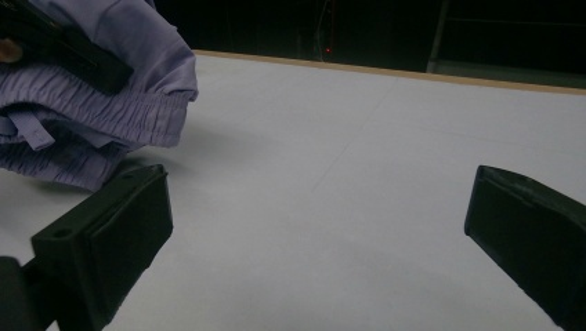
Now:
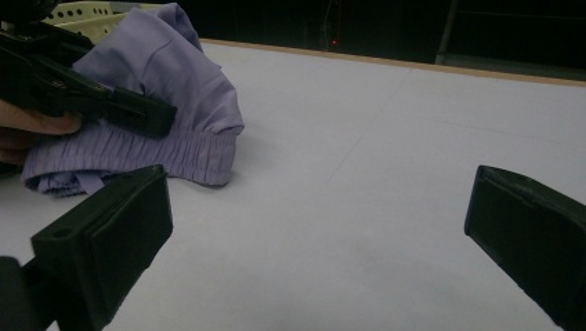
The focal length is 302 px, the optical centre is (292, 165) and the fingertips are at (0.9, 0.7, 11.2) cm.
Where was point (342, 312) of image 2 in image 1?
[326, 316]
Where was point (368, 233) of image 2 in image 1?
[356, 238]
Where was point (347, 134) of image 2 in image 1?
[334, 142]
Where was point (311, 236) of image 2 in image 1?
[299, 241]
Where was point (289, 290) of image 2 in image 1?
[273, 295]
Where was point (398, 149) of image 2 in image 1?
[384, 157]
